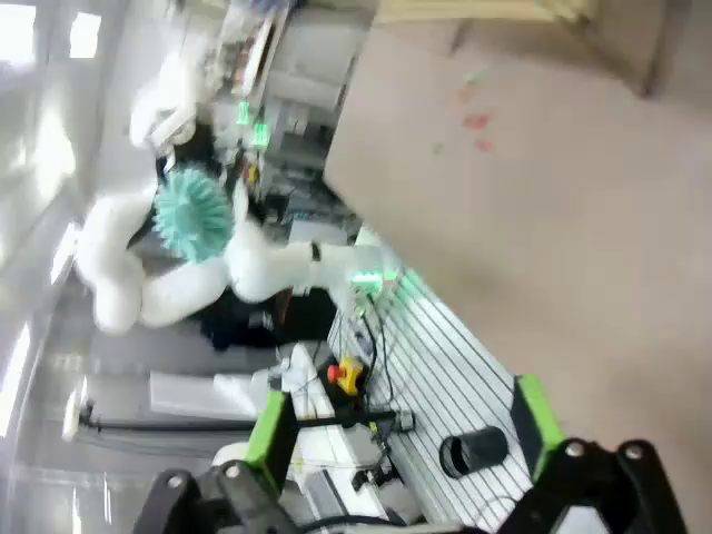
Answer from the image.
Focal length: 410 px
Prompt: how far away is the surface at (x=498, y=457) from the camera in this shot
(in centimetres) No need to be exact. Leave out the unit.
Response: 60

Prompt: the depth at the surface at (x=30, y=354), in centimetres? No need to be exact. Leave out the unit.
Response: 284

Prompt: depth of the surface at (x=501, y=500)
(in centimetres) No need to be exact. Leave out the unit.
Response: 59

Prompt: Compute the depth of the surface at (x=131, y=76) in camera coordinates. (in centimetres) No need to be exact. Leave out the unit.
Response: 454

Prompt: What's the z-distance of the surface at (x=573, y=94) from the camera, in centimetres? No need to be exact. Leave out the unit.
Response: 41

